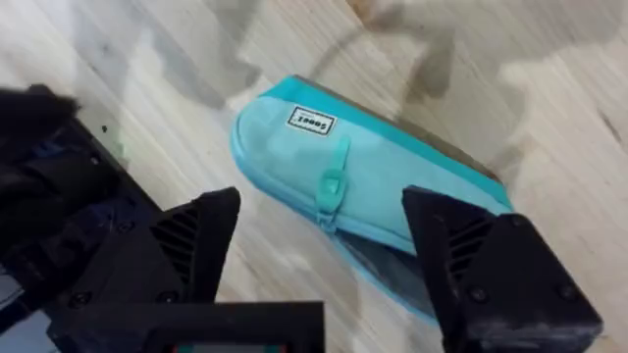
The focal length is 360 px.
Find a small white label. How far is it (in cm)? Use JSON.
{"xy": [308, 121], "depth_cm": 27.0}
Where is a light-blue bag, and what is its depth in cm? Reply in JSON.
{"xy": [335, 162], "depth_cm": 24.8}
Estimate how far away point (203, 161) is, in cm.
36.1
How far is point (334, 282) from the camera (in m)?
0.371
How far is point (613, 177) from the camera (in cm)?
26.9
